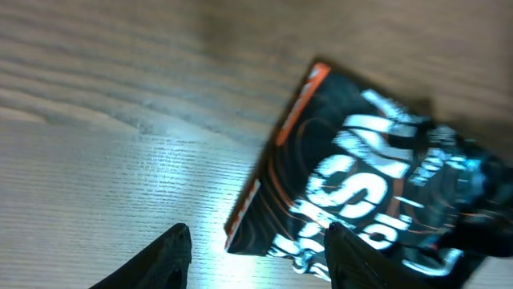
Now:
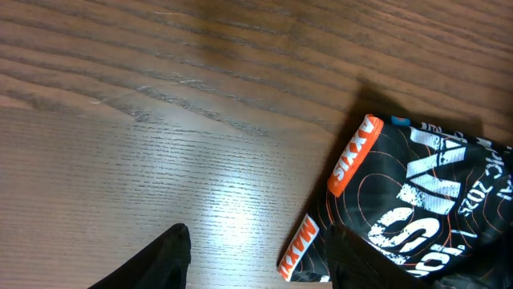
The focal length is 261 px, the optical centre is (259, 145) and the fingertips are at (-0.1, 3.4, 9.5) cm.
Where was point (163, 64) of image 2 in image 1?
[167, 81]
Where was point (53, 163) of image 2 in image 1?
[63, 173]
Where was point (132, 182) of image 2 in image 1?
[136, 191]
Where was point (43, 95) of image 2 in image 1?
[56, 110]
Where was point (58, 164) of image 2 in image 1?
[67, 174]
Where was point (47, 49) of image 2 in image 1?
[62, 69]
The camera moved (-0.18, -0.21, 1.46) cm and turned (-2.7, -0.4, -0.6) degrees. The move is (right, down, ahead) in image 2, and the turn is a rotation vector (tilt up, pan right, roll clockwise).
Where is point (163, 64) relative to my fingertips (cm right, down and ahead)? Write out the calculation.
In image 1: (167, 81)
Lens distortion: small
Corrected for the turn = (167, 81) rotated by (2.7, 0.4, 0.6) degrees = (169, 67)
Shift in x = 169 - 163 = 6 px, too small to triangulate
Depth by eye ≈ 16.3 cm
Right of the camera = (x - centre x) * depth / focal length = (163 - 259) * 16.3 / 261 = -6.0 cm
Down from the camera = (y - centre y) * depth / focal length = (64 - 145) * 16.3 / 261 = -5.1 cm
Offset = (right, down, depth) - fingertips = (-6.0, -5.1, 16.3) - (-0.1, 3.4, 9.5) = (-5.9, -8.5, 6.8) cm
Between the fingers? no
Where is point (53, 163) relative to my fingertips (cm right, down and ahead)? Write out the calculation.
In image 1: (63, 173)
Lens distortion: small
Corrected for the turn = (63, 173) rotated by (2.7, 0.4, 0.6) degrees = (66, 158)
Shift in x = 66 - 53 = 13 px
Pixels from centre = 66 - 259 = -193 px
Depth = (focal length * move right - pixels from centre * move ahead) / shift = (261 * (-0.18) - (-193) * 1.46) / 13 = (-46.98 - (-281.78)) / 13 = 234.8 / 13 = 18.1 cm
Right of the camera ≈ -14.5 cm
Down from the camera ≈ 1.3 cm
Offset = (right, down, depth) - fingertips = (-14.5, 1.3, 18.1) - (-0.1, 3.4, 9.5) = (-14.4, -2.1, 8.6) cm
Between the fingers? no
